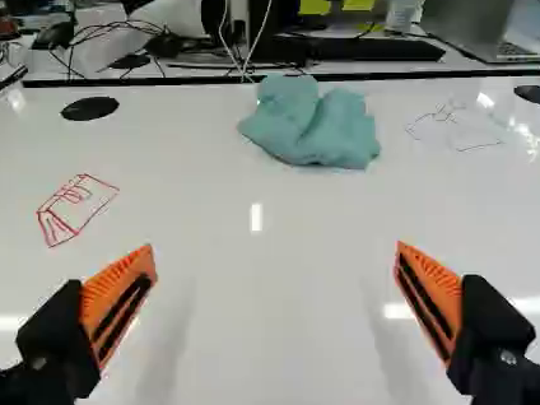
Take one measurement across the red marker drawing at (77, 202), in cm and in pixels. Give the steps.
Actual size ≈ 8.2 cm
Edges: (44, 236), (99, 180)
Apparent size = √((99 - 44)² + (236 - 180)²) = 78 px
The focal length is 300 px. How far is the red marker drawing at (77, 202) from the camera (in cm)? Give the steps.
Distance = focal length × actual size / apparent size = 300 × 8.2 / 78 = 31.5 cm
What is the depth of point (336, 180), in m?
0.370
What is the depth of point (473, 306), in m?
0.118
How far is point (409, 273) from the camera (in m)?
0.161
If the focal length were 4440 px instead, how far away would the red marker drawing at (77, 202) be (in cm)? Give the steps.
Distance = focal length × actual size / apparent size = 4440 × 8.2 / 78 = 466.8 cm
